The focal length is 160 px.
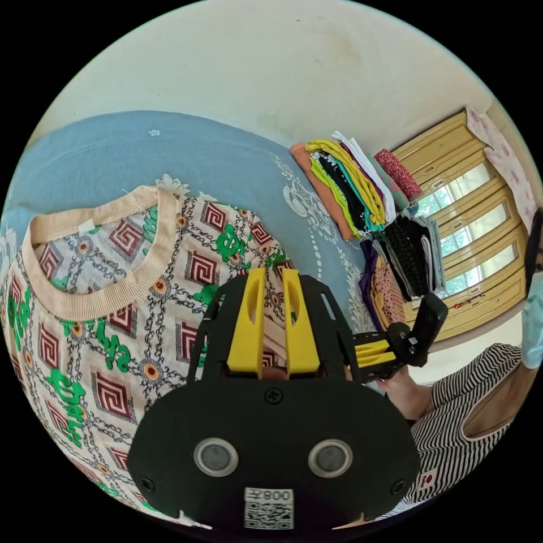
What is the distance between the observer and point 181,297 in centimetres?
14.9

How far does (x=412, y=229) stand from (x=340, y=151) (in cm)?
59.4

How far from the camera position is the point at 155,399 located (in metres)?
0.095

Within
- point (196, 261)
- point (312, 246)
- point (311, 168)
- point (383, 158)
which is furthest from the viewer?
point (383, 158)

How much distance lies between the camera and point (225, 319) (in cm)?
8.1

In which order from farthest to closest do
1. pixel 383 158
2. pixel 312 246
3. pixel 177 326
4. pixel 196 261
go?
1. pixel 383 158
2. pixel 312 246
3. pixel 196 261
4. pixel 177 326

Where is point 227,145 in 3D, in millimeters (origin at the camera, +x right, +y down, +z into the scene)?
(-104, -298, 280)

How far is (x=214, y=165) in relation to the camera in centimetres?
23.6

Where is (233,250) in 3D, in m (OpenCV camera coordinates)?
(-0.054, -0.036, 0.212)

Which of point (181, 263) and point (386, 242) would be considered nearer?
point (181, 263)

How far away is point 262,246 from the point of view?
0.242 m

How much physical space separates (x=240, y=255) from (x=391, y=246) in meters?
0.864

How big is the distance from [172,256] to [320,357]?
16.8cm

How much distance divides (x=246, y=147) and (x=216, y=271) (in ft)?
1.153

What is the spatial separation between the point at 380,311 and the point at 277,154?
0.613m

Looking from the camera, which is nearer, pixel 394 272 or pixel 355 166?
pixel 355 166

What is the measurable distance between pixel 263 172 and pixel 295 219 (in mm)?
140

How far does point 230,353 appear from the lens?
0.066 metres

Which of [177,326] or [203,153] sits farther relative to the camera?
[203,153]

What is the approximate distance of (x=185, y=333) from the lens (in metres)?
0.140

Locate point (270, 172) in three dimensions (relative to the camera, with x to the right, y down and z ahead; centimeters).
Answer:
(-0.6, -26.5, 35.4)

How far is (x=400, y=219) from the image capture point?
682 mm

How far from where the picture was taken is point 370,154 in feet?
2.236
